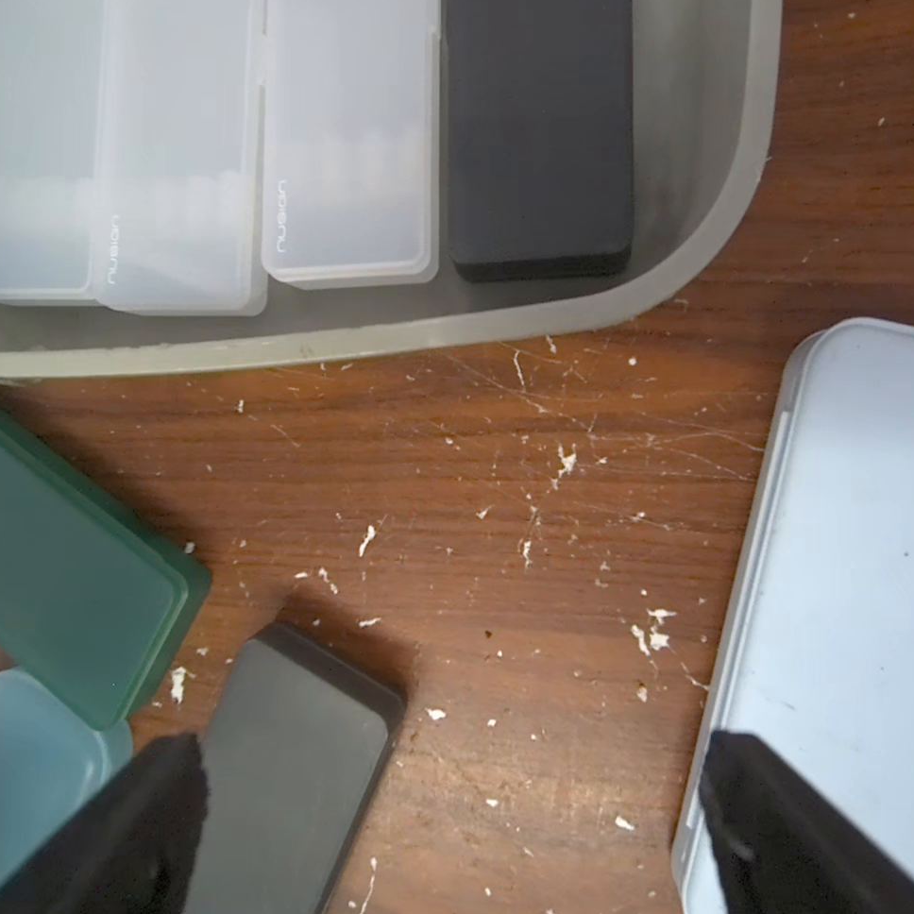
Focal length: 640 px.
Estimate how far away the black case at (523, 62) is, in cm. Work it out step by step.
Actual size ≈ 6.7 cm
Opposite edges: (443, 62), (631, 62)
Apparent size = 631 − 443 = 188 px
Depth = focal length × actual size / apparent size = 640 × 6.7 / 188 = 22.8 cm
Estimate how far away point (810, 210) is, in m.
0.241
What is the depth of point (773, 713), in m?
0.206
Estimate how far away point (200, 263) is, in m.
0.264
